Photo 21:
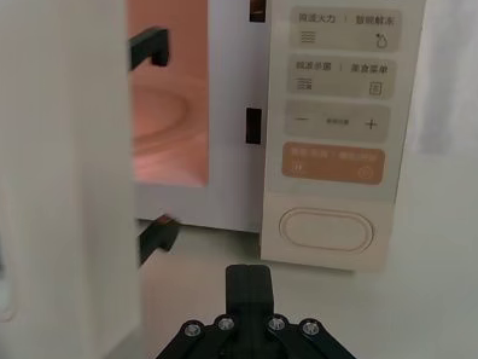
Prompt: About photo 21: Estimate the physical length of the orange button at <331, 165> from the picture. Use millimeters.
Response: 57

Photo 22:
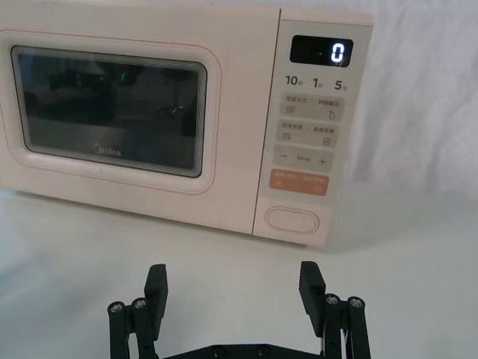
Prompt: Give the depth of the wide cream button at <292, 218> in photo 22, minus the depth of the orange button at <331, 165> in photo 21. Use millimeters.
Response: 82

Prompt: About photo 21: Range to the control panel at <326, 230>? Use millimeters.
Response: 295

